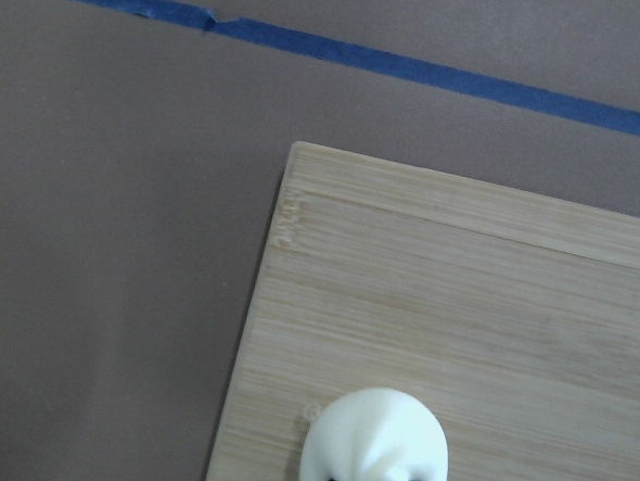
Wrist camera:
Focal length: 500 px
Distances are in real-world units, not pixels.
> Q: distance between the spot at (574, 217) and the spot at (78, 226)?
Around 0.195 metres.
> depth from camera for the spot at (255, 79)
The depth is 0.212 metres.
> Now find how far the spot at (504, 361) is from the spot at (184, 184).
They're about 0.142 metres apart.
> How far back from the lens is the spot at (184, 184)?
It's roughly 0.208 metres from the lens.
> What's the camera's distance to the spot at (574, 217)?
It's about 0.188 metres away.
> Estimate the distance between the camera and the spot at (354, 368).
Its depth is about 0.181 metres.
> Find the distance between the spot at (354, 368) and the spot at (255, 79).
I get 0.125 metres.
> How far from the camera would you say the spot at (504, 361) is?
The camera is 0.180 metres from the spot at (504, 361).
